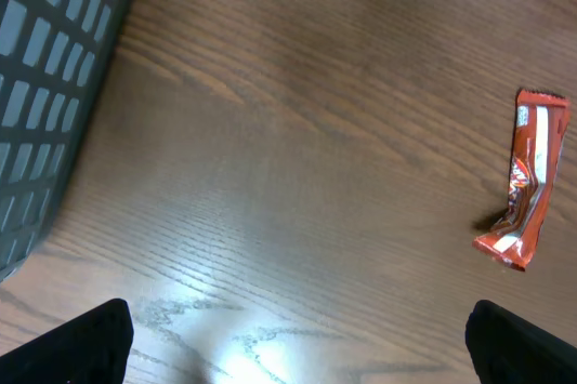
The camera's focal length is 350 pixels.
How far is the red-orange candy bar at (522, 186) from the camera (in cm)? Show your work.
Real size ≈ 17.3 cm
Endpoints: (499, 262), (550, 95)
Size in pixels = √((550 - 499)² + (262 - 95)²) = 175 px
Distance from the camera = focal length · real size / size in pixels = 350 · 17.3 / 175 = 34.6 cm
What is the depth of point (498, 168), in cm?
34.8
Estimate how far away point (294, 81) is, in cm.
32.5
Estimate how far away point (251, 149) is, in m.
0.328
